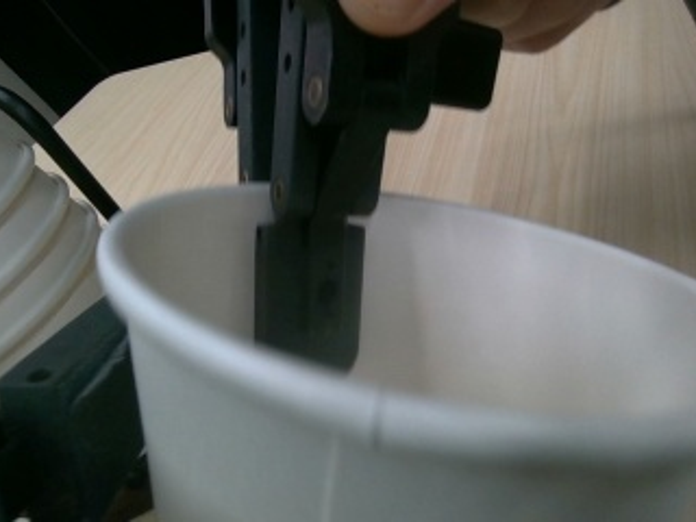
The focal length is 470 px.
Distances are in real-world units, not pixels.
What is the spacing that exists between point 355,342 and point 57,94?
146.1 cm

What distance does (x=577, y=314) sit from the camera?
3.64 inches

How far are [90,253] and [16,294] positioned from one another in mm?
27

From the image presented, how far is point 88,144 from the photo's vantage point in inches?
17.83

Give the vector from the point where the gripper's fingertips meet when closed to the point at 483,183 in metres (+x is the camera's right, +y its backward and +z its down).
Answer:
(0.058, -0.124, -0.045)

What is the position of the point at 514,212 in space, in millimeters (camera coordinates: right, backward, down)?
(77, -217, -23)

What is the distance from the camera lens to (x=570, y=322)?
93 millimetres

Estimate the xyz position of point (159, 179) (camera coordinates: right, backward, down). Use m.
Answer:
(-0.142, -0.355, -0.062)

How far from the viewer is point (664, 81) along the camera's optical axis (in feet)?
0.793

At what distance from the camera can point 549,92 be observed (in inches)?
10.48

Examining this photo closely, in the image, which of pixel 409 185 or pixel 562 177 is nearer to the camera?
pixel 562 177

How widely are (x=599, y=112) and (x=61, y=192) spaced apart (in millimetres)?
247

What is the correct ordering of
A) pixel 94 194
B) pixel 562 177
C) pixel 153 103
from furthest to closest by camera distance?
pixel 153 103 → pixel 562 177 → pixel 94 194

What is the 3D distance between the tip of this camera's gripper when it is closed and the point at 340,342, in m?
0.024

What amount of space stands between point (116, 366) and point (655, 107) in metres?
0.264

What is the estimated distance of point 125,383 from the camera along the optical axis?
0.067m

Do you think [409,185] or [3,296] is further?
[409,185]

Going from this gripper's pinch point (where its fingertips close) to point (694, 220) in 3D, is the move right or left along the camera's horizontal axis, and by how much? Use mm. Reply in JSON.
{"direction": "right", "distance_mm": 126}

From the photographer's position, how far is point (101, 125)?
0.476 meters

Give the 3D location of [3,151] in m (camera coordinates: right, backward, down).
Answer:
(-0.102, -0.138, -0.033)

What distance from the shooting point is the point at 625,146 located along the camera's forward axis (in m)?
0.221

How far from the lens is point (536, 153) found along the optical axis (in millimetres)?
239

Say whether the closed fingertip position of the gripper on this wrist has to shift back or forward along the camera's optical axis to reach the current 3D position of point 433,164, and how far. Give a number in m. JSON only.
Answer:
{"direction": "forward", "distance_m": 0.147}

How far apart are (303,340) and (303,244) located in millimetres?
19

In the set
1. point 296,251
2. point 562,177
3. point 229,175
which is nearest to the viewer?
point 296,251

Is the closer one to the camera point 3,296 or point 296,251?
point 296,251

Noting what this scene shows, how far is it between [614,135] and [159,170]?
30.8 cm
